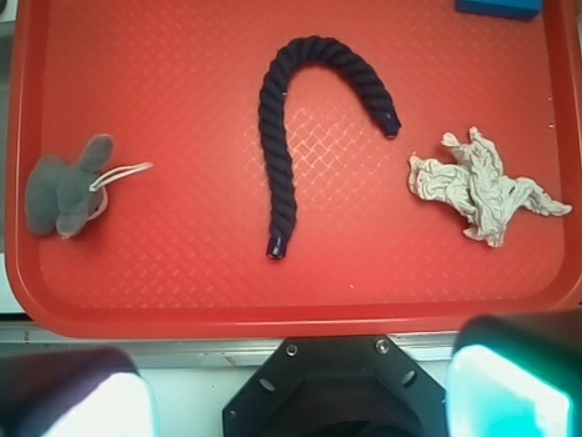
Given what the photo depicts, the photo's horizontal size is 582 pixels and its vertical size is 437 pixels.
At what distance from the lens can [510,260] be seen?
0.28 meters

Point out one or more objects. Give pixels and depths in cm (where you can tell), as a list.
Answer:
- grey plush bunny [69,187]: 26.1 cm
- white paper [485,185]: 27.3 cm
- red tray [300,299]: 28.4 cm
- navy rope [280,137]

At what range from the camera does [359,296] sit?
11.16 inches

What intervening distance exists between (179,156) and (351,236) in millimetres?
135

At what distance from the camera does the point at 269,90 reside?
287 mm

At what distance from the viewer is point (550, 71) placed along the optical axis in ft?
0.98

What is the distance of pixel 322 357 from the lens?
265 mm

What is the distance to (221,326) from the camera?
0.886 feet

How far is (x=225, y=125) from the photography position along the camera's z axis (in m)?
0.30

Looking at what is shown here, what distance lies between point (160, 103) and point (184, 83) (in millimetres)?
23

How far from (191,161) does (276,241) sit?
0.09m

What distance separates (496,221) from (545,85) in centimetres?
11.9

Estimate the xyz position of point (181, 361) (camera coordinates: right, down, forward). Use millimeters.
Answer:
(-77, 101, 288)

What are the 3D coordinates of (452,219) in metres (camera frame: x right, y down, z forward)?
(0.115, 0.000, 0.288)

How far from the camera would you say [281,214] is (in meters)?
0.28
